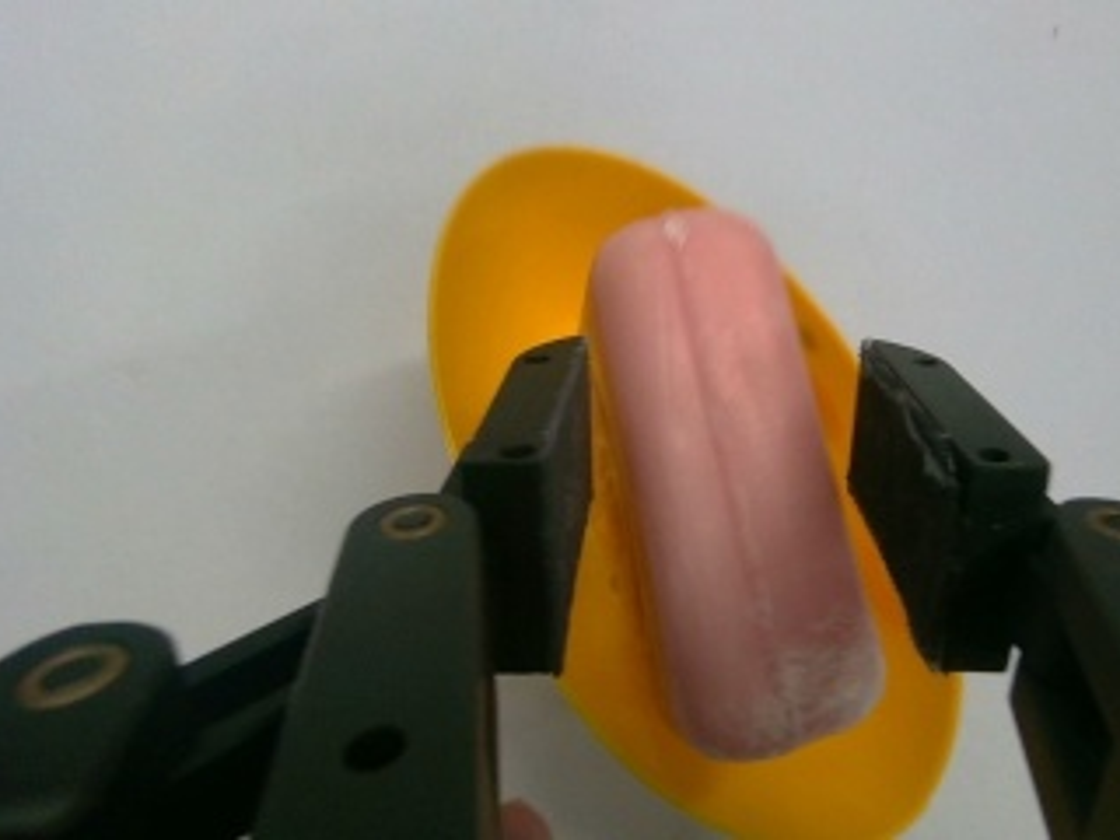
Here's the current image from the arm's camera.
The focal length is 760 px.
Q: Which half of the photo could you skip when looking for the pink sausage, left or right?
A: Left
Q: For the pink sausage to be deleted by the crop, which half of the frame should be trimmed off, left or right?
A: Right
